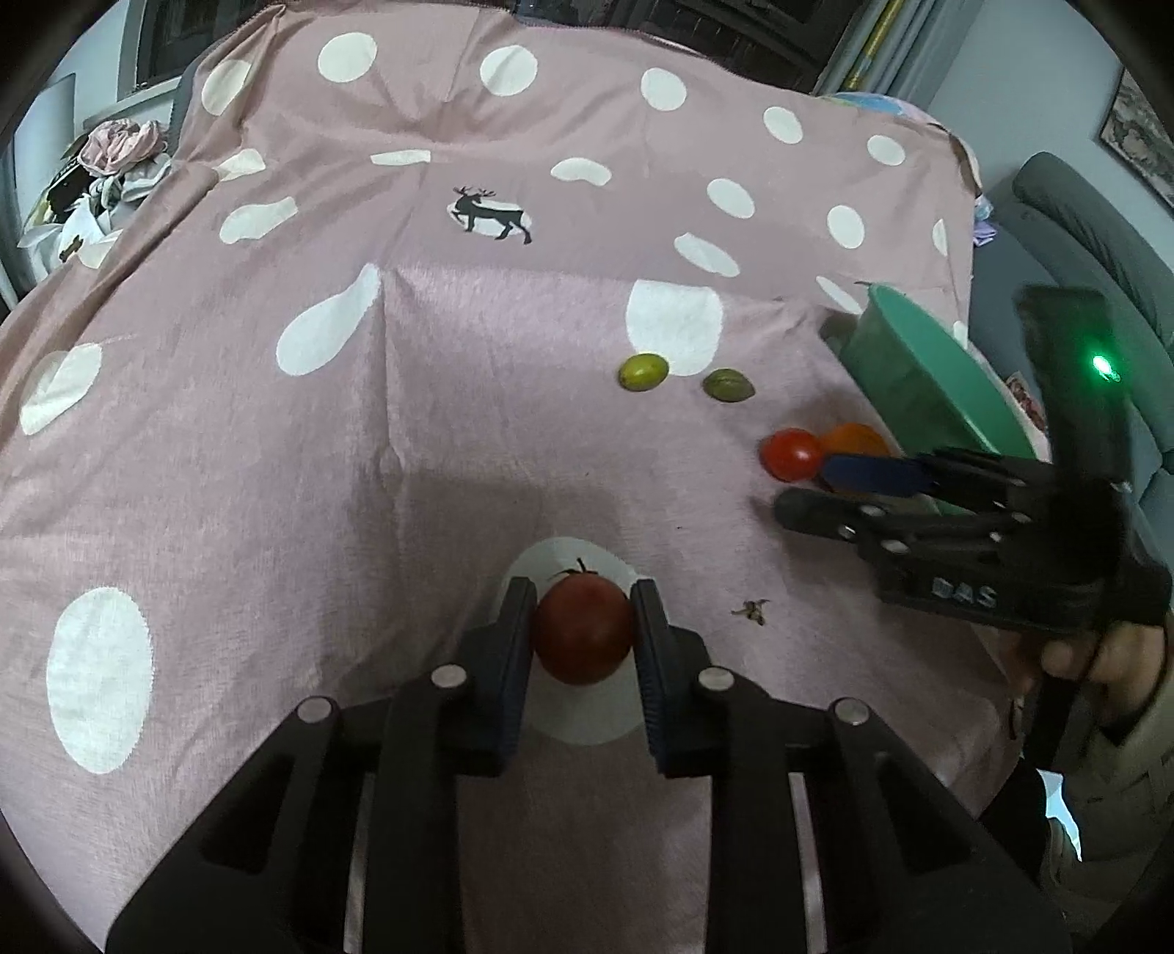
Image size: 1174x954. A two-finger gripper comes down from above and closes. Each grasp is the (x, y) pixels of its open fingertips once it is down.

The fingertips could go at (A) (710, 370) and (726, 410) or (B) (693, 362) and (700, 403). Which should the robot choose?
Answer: A

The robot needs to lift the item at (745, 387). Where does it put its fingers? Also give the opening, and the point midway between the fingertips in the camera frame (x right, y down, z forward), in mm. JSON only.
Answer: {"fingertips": [[715, 363], [737, 422]], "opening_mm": 48, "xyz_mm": [79, -51, 247]}

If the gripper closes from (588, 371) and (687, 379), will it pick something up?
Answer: Yes

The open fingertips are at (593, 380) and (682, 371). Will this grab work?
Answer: Yes

